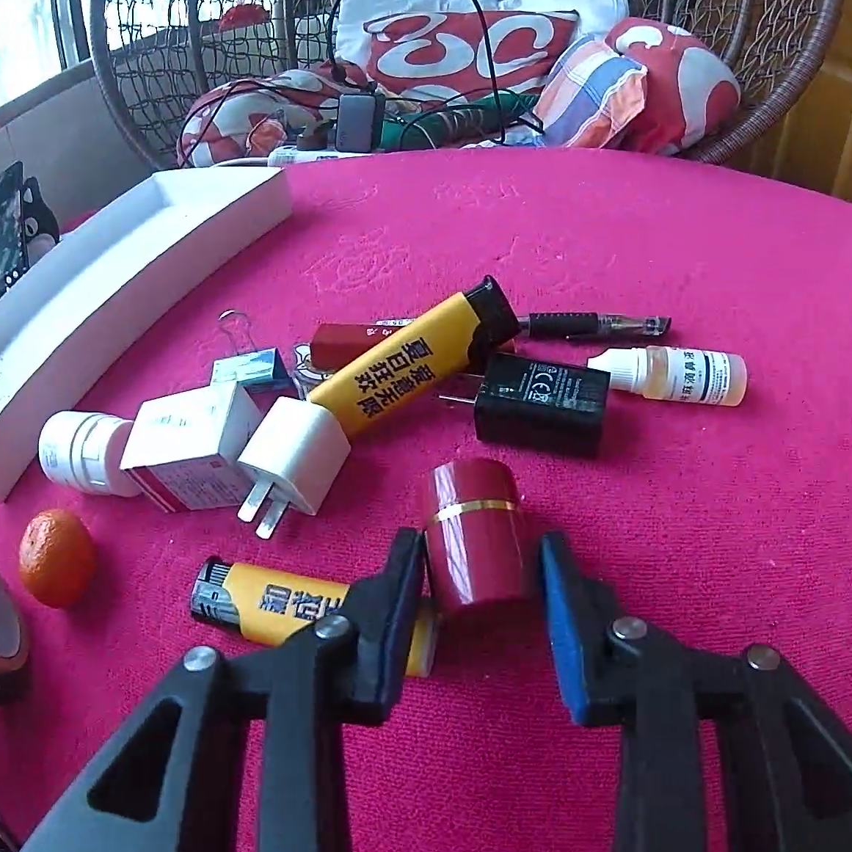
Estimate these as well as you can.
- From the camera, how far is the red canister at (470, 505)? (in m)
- Approx. 0.114 meters
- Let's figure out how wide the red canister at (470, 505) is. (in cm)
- Approx. 2.6 centimeters
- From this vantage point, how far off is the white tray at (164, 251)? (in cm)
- Approx. 21.0 centimeters
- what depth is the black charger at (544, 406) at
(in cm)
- Approx. 14.2 centimeters
